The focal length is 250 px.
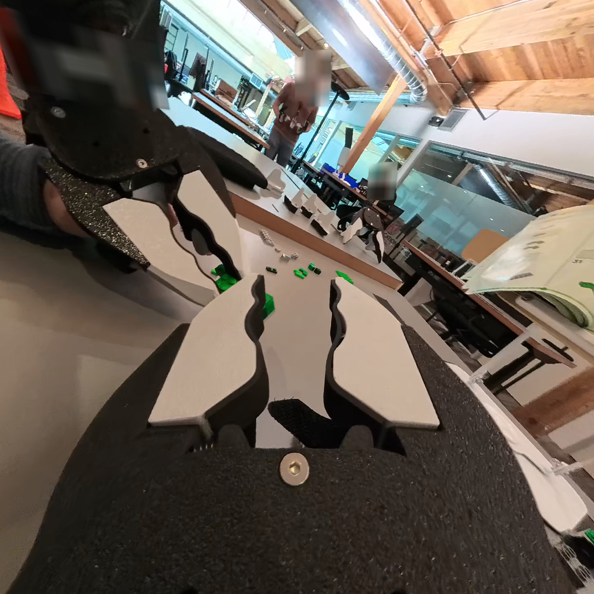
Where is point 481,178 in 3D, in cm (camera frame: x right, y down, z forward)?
(304.6, -195.2, 412.1)

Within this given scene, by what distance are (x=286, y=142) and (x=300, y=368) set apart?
303.8 centimetres

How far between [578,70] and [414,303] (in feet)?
12.69

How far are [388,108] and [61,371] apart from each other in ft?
19.36

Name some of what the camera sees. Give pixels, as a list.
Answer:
- strip [266, 305]

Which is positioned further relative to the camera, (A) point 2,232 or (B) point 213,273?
(B) point 213,273

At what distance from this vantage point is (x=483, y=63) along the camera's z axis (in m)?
4.00

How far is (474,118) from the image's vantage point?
14.493 feet

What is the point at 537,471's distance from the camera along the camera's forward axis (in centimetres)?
32.6

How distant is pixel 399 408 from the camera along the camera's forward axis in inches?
2.54

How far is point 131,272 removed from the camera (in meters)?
0.21

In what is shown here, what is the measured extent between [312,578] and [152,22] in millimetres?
191

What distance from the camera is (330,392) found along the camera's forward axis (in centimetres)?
7.2

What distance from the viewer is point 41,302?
0.15 m

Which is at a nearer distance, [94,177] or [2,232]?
[94,177]

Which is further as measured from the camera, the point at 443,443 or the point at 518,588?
the point at 443,443

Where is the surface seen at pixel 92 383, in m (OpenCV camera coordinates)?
(-0.109, 0.046, 0.133)

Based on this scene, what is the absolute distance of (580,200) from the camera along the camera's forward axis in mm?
3102
